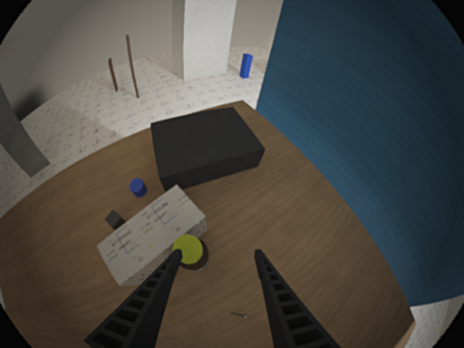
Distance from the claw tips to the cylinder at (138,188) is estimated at 23.7 cm.
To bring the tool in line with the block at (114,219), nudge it left.
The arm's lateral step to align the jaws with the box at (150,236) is 9.6 cm to the left.
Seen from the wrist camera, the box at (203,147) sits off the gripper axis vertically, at 9.1 cm up.
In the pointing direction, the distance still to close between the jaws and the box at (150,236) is 6.1 cm.
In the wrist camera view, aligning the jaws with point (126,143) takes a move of 26.9 cm to the left and 11.1 cm up.
